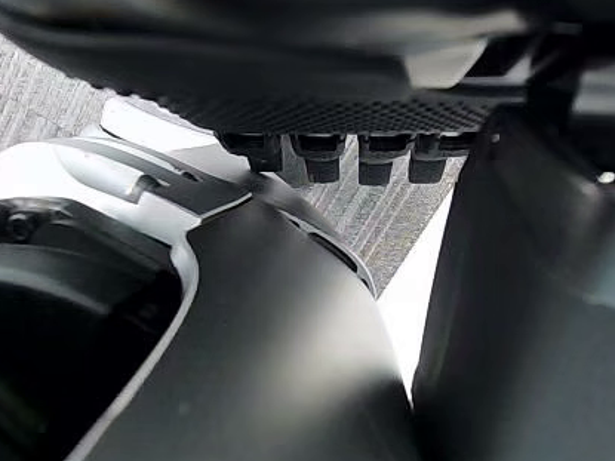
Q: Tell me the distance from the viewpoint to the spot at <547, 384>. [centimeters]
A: 4.7
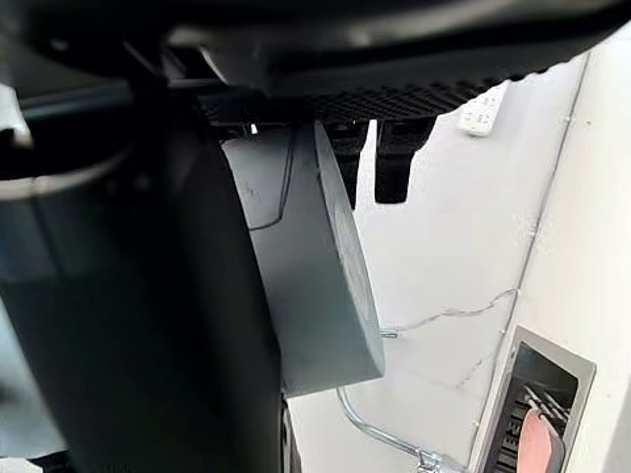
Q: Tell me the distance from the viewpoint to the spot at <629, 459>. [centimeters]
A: 30.7
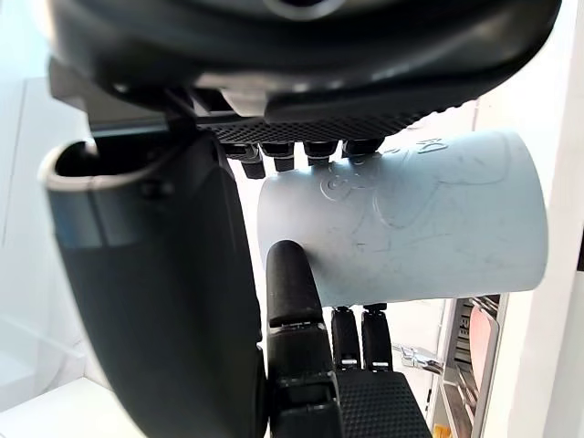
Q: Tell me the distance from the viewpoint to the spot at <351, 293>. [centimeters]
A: 11.7
